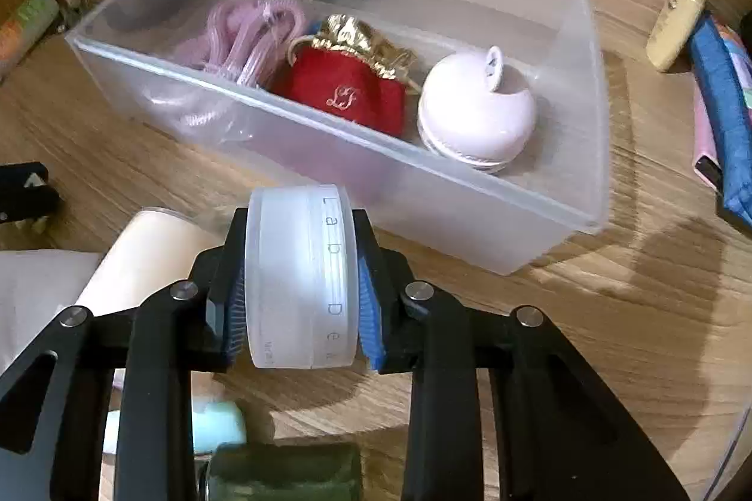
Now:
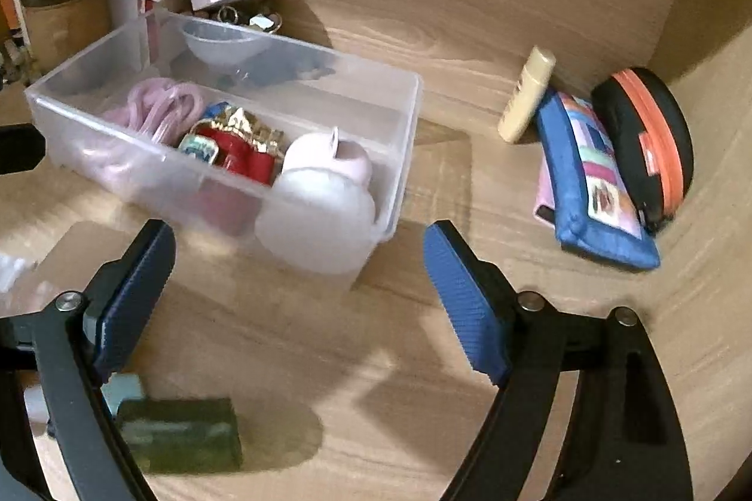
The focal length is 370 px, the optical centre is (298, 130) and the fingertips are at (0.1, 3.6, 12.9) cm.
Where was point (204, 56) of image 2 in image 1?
out of view
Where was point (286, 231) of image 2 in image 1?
[442, 203]
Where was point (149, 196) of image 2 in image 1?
[243, 151]
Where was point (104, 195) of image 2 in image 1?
[184, 152]
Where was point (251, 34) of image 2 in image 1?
out of view
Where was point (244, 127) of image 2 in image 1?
[361, 44]
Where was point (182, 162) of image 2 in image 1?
[288, 113]
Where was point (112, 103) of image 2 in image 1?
[187, 32]
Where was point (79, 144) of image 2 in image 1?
[146, 92]
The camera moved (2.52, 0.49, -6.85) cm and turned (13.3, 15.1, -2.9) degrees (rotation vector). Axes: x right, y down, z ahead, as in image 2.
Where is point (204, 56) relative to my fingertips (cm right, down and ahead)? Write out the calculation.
Same point in image 1: out of view, so can't triangulate
Depth by eye ≈ 34.1 cm
Right of the camera ≈ -9.0 cm
Down from the camera ≈ -7.0 cm
From the fingertips = (right, down, depth) − fingertips = (-9.0, -7.0, 34.1) − (0.1, 3.6, 12.9) = (-9.1, -10.6, 21.2) cm
Would the fingertips close on that exact spot? no
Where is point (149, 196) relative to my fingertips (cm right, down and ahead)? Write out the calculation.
Same point in image 1: (243, 151)
Lens distortion: too large to triangulate
Depth by eye ≈ 22.6 cm
Right of the camera ≈ -9.8 cm
Down from the camera ≈ 4.3 cm
From the fingertips = (right, down, depth) − fingertips = (-9.8, 4.3, 22.6) − (0.1, 3.6, 12.9) = (-9.9, 0.7, 9.7) cm
Would the fingertips close on that exact spot? no
